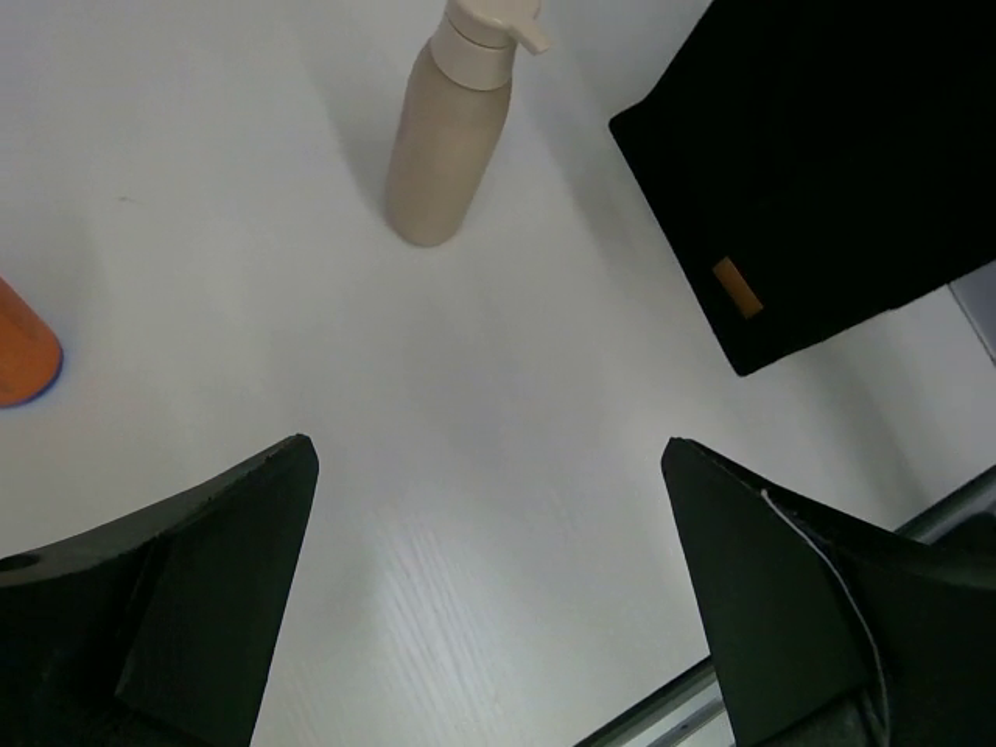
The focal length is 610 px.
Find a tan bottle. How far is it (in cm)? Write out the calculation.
Position in the image: (452, 133)
Edges: (406, 88), (500, 134)
Size in the image = √((500 - 406)² + (134 - 88)²) = 105 px
True size ≈ 5.9 cm
Distance from the camera = focal length × true size / size in the image = 610 × 5.9 / 105 = 34.3 cm
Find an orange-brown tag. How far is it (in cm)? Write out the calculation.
Position in the image: (738, 288)
Edges: (719, 263), (756, 315)
Size in the image = √((756 - 719)² + (315 - 263)²) = 64 px
True size ≈ 5.1 cm
Distance from the camera = focal length × true size / size in the image = 610 × 5.1 / 64 = 48.6 cm
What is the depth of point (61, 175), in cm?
38.2
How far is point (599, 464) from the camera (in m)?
0.43
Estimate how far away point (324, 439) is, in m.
0.38
